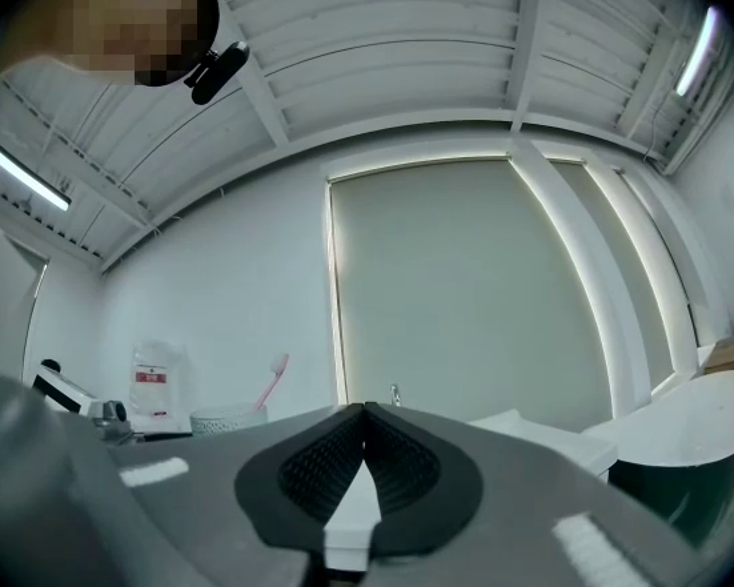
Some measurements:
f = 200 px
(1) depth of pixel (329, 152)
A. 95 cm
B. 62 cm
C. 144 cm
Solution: C.
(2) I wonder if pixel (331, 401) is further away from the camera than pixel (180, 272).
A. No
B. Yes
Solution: A.
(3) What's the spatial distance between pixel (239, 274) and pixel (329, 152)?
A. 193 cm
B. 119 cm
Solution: B.
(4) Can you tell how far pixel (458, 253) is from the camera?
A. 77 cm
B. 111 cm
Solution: B.
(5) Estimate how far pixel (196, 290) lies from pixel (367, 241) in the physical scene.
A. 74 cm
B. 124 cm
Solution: B.
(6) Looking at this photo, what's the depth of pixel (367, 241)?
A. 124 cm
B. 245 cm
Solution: A.
